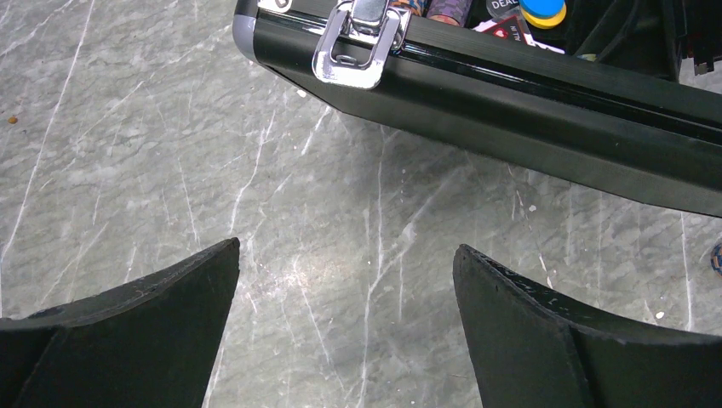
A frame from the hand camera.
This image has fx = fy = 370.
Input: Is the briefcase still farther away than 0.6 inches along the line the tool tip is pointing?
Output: yep
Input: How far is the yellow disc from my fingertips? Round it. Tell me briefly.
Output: 14 inches, roughly.
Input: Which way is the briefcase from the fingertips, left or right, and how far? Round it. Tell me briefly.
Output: It's 3 inches right.
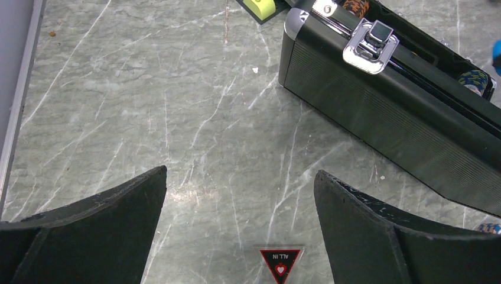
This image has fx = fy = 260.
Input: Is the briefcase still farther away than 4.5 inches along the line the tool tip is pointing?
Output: nope
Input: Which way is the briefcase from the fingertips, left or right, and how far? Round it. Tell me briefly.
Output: It's 5 inches right.
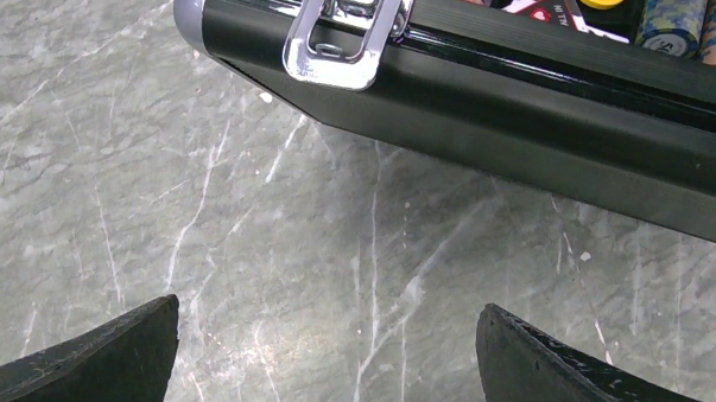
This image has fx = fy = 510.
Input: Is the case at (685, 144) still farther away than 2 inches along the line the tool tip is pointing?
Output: nope
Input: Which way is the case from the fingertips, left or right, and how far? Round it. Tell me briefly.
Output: It's 4 inches right.
